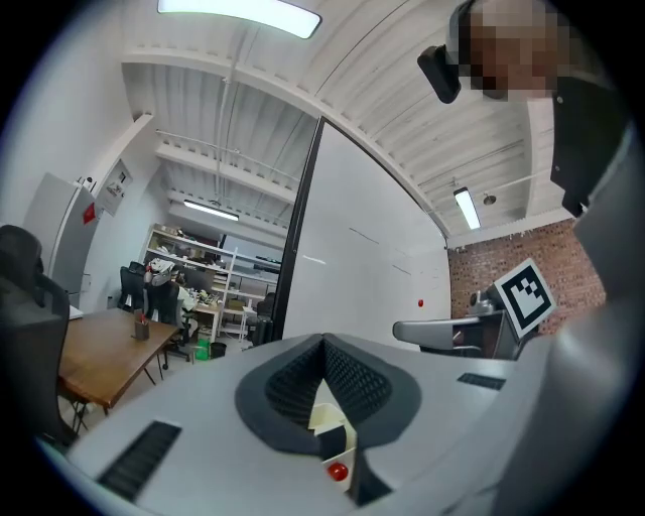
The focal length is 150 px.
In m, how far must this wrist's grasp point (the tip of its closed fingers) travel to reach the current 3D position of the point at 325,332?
0.217

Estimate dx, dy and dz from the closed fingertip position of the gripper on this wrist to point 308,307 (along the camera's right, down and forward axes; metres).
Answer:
(-0.038, 0.048, 0.179)

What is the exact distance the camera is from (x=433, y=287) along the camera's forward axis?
74.1cm

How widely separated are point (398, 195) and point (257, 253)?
5555 mm

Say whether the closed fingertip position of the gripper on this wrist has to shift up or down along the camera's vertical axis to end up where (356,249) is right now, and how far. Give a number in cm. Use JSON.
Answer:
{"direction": "up", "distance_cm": 7.2}

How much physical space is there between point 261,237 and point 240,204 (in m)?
1.319

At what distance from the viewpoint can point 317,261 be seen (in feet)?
1.051

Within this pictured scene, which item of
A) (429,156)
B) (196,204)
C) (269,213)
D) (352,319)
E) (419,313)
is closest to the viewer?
(352,319)

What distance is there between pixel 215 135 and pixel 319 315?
114.20 inches

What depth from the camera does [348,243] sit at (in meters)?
0.384

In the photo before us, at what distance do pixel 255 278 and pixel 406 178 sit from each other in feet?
13.282

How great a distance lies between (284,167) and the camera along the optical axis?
7.643 ft

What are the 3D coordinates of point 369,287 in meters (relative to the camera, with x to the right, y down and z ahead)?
(0.124, 0.087, 0.404)

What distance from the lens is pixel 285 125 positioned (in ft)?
5.180

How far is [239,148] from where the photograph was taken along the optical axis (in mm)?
1924

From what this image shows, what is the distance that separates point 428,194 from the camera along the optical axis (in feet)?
7.886

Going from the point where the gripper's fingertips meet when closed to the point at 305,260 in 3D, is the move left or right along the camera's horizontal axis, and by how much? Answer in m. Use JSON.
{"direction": "left", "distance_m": 0.045}

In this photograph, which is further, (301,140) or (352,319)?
(301,140)

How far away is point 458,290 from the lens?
9.341 feet

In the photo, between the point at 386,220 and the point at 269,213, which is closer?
the point at 386,220

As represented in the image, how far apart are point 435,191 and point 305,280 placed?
3161mm

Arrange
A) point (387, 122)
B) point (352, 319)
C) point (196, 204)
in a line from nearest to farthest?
point (352, 319) → point (387, 122) → point (196, 204)

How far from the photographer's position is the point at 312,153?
37.1cm

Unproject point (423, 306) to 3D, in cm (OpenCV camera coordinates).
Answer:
(46.3, 23.6, 61.5)

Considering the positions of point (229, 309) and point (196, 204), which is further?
point (229, 309)

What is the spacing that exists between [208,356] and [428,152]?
4577 mm

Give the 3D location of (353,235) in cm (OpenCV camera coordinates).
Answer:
(7.8, -5.6, 40.1)
